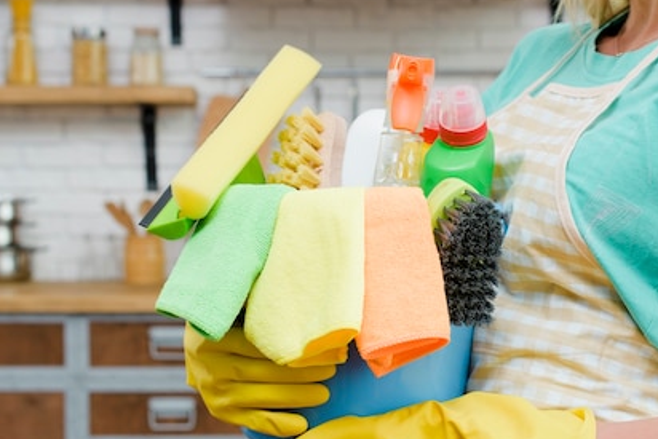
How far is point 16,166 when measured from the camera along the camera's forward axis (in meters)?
3.98

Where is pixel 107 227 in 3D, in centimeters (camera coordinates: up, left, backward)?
(-3, 73, -398)

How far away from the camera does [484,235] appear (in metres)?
0.86

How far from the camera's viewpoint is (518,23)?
13.1 feet

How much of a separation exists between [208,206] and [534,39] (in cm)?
55

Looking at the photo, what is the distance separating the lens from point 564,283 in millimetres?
987

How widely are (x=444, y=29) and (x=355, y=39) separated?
298 millimetres

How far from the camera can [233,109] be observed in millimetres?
996

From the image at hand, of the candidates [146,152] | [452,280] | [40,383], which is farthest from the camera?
[146,152]

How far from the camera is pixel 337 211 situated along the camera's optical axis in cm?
83

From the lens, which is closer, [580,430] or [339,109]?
[580,430]

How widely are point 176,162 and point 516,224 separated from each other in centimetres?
308

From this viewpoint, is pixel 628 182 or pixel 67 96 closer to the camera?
pixel 628 182

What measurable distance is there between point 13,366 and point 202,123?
1.07 meters

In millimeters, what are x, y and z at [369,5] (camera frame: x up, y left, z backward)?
(702, -134, -3964)

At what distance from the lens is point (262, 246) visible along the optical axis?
84 centimetres

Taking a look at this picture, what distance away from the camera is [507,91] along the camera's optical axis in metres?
1.28

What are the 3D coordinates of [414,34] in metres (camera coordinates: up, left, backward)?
(0.61, -0.28, -3.97)

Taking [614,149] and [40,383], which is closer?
[614,149]

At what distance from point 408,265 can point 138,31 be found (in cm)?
314

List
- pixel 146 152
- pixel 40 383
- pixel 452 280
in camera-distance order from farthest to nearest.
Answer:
pixel 146 152, pixel 40 383, pixel 452 280

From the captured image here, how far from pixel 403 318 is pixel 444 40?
3.26 m

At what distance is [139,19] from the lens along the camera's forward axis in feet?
13.0
